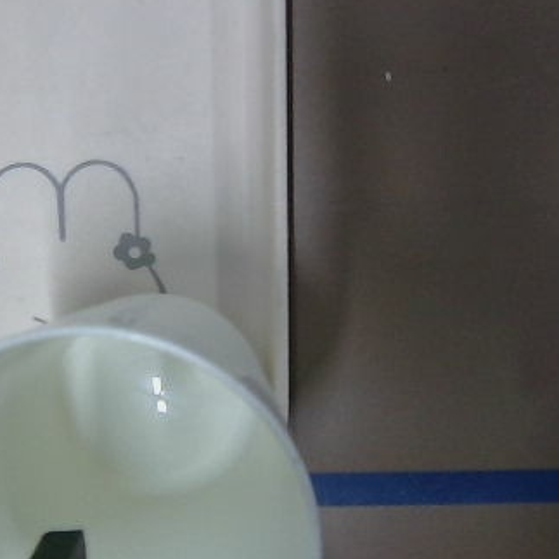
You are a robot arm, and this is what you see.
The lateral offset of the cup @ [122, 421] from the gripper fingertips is 2.1 inches to the left.
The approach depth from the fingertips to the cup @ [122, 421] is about 2.3 inches.
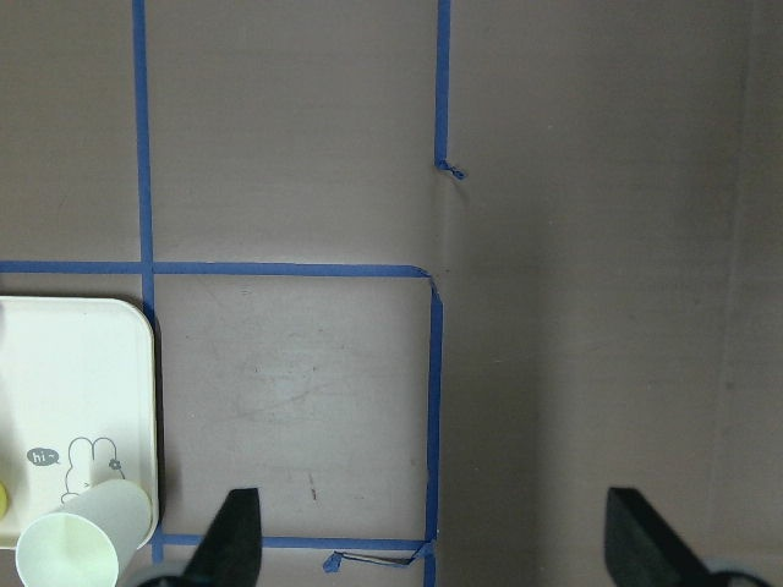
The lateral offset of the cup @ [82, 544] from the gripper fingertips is 10.8 inches to the left.
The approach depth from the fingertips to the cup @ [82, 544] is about 11.5 inches.
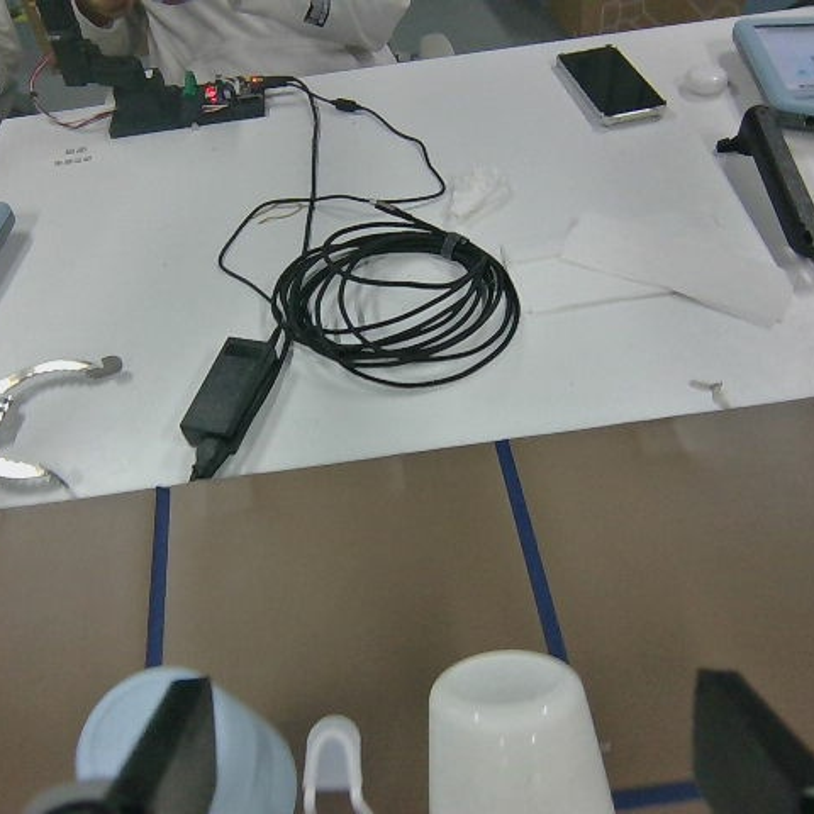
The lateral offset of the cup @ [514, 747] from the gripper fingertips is 1.3 inches to the right.
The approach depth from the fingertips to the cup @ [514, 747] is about 4.6 inches.
